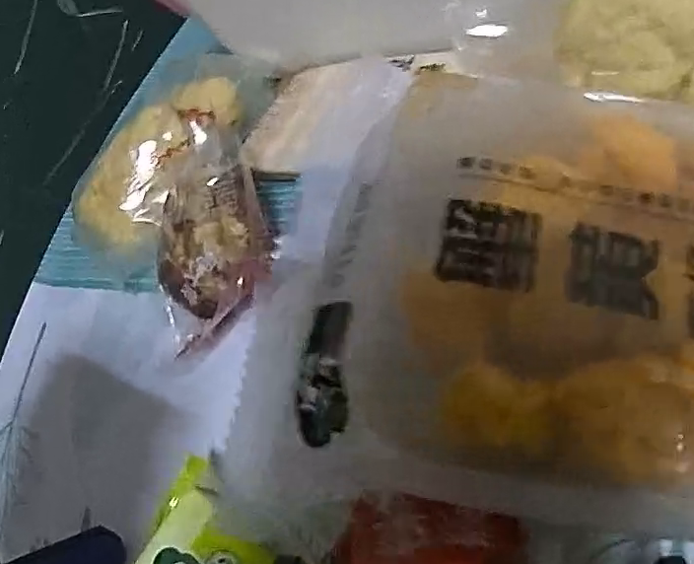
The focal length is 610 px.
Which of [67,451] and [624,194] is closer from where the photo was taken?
[624,194]

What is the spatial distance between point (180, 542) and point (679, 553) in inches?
4.85

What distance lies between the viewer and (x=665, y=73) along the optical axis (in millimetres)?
113

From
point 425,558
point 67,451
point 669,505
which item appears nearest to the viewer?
point 669,505

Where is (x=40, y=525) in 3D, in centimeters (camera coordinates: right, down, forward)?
(-13.1, 8.9, 21.2)

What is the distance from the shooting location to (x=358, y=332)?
0.094 metres

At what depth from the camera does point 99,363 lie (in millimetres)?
233

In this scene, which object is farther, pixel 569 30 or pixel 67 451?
pixel 67 451

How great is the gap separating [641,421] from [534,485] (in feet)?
0.063

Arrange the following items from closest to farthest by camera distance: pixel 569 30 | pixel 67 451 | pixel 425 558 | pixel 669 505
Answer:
pixel 669 505 < pixel 425 558 < pixel 569 30 < pixel 67 451

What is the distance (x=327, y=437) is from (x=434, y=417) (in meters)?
0.017

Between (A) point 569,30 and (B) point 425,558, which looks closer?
(B) point 425,558

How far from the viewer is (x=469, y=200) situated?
0.098 m

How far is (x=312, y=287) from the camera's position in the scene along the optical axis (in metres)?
0.105

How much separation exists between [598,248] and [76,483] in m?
0.205

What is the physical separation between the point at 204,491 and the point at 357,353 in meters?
0.086

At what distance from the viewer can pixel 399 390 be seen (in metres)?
0.090

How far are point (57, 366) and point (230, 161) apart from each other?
0.126 meters

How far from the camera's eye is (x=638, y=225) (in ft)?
0.301

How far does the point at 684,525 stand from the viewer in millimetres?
77

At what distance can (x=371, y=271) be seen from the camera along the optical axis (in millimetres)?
98

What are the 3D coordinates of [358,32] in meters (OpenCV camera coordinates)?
(0.000, -0.094, 0.212)

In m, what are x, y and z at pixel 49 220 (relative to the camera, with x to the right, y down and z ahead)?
(-0.287, -0.071, 0.530)
